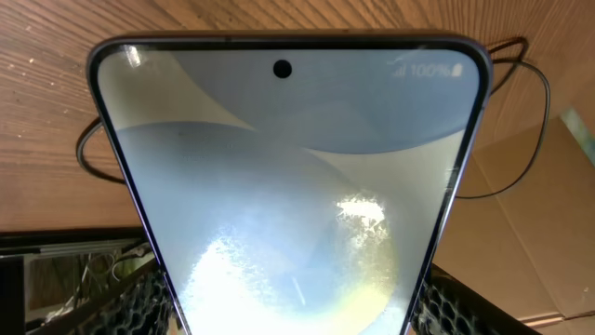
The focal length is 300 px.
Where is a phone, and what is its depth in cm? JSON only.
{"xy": [292, 136], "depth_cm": 6.3}
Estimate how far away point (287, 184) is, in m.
0.070
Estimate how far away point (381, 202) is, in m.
0.070
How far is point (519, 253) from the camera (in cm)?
77.2
